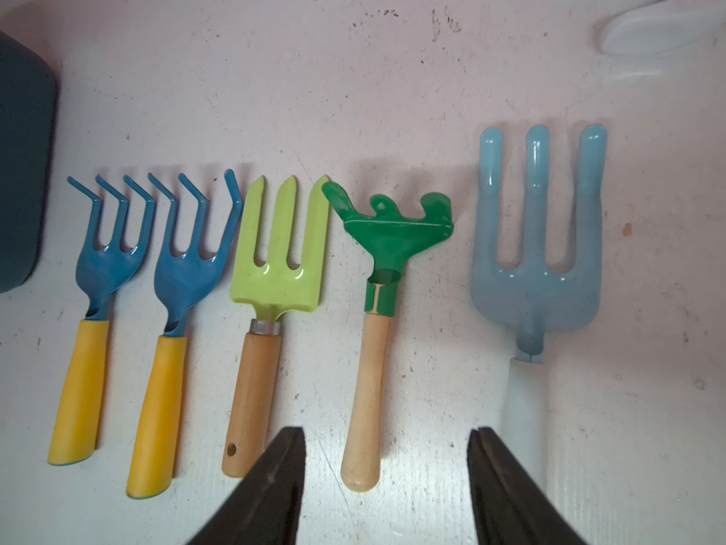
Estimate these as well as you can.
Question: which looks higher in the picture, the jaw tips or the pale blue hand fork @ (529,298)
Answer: the pale blue hand fork @ (529,298)

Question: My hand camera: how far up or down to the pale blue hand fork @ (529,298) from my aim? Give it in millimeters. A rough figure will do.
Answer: up by 2mm

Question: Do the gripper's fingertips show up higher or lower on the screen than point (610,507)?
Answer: higher

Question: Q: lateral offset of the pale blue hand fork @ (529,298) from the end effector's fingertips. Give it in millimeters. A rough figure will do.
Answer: right by 72mm

